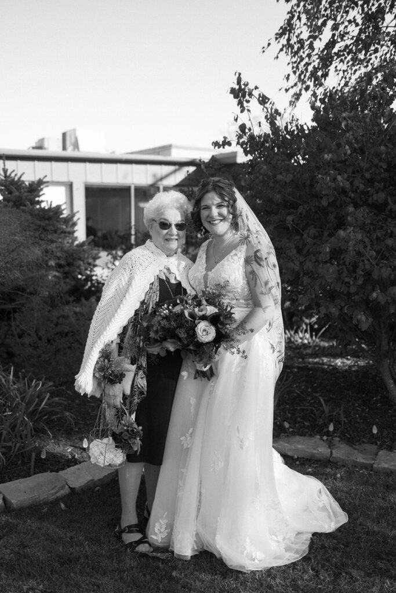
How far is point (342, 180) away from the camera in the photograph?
165 inches

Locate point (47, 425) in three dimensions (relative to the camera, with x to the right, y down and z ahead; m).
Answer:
(-1.29, 1.11, 4.76)

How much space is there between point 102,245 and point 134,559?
10058 mm

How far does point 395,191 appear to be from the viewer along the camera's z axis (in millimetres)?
4391

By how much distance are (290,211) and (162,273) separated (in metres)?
1.89

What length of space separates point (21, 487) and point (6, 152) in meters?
8.43

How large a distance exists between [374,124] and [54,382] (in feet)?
12.6

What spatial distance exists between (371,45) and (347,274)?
3003 millimetres

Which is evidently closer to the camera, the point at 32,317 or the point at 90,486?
the point at 90,486

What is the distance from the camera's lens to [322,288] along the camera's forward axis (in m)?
4.71

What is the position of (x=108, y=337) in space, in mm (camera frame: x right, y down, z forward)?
(-498, 229, 3068)

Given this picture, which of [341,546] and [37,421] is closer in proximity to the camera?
[341,546]

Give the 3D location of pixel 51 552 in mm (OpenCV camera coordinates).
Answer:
(-822, 1444, 3119)

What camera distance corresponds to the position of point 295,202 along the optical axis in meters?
4.85

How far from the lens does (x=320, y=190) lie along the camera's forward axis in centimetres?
435

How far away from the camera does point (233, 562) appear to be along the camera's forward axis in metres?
2.94

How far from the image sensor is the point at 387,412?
16.1 feet

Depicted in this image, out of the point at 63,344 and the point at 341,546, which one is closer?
the point at 341,546

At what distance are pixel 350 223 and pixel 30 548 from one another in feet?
10.1

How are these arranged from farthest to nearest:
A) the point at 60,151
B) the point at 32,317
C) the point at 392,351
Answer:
the point at 60,151 > the point at 32,317 > the point at 392,351

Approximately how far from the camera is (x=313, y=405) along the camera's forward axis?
510cm

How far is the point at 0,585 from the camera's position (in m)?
2.82

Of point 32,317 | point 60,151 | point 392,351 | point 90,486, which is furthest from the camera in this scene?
point 60,151
